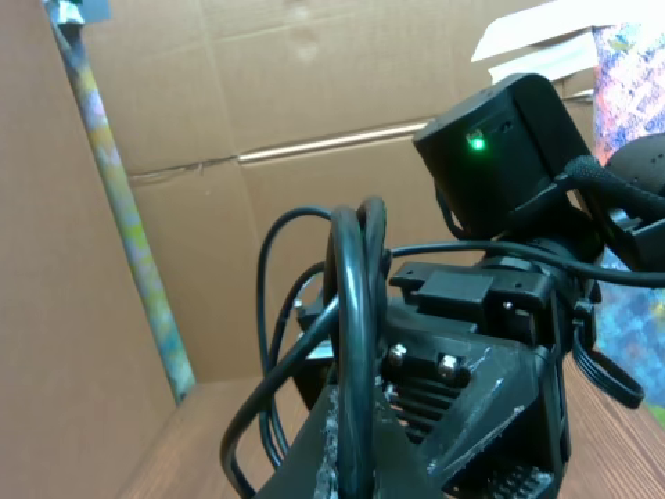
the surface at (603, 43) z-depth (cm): 68
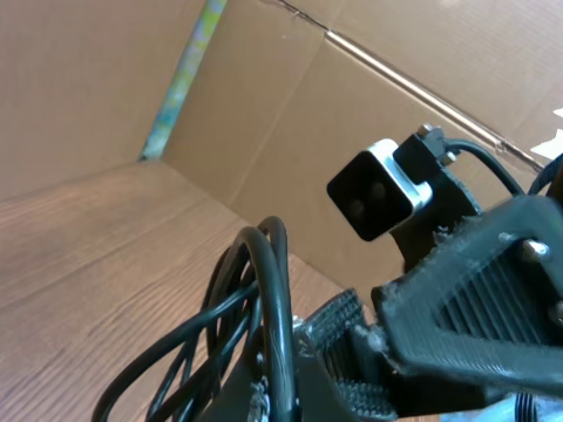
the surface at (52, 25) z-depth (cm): 49
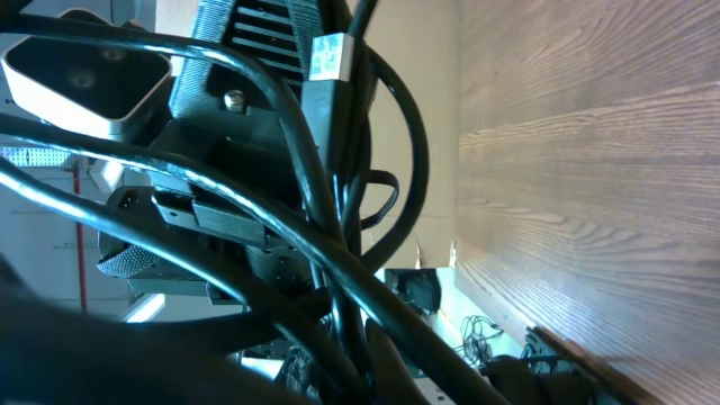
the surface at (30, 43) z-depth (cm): 14
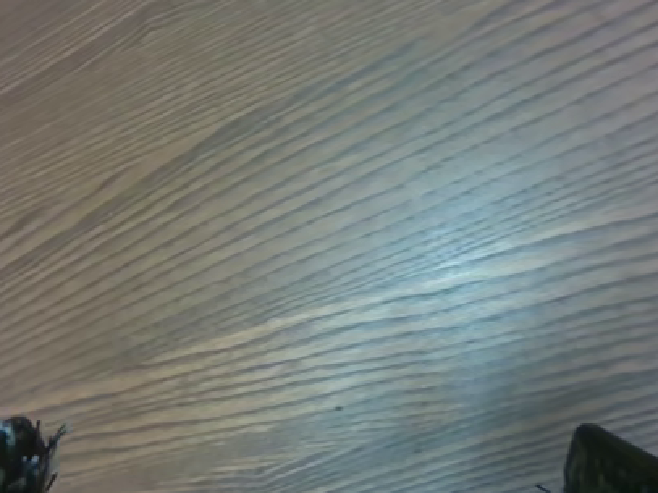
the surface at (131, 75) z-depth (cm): 34
